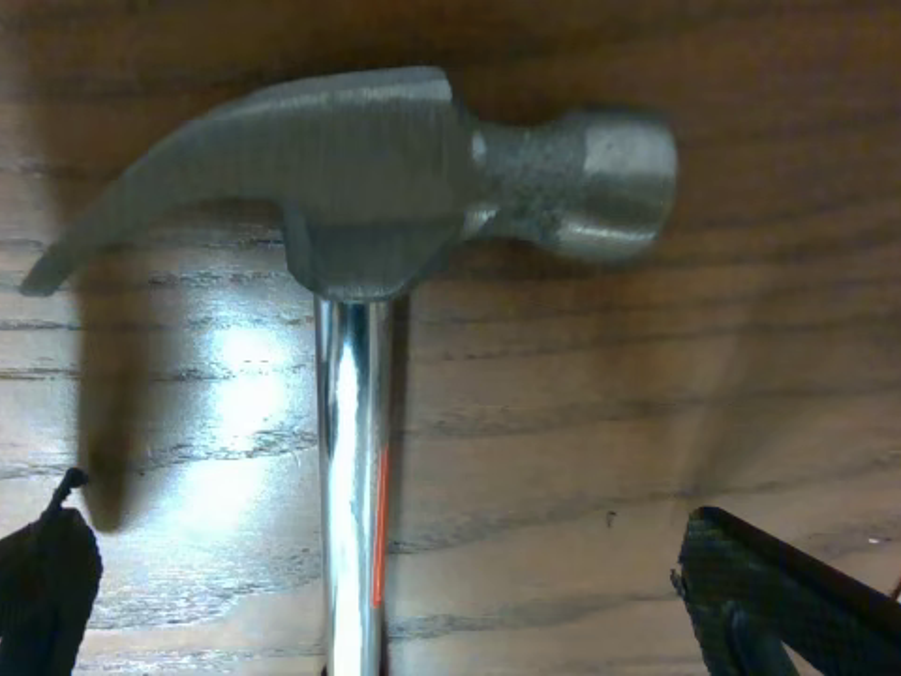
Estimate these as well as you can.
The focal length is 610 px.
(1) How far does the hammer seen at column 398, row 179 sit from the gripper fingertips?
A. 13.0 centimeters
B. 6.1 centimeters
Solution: B
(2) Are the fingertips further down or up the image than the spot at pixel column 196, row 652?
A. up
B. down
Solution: A
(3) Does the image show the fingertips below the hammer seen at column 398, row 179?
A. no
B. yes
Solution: B
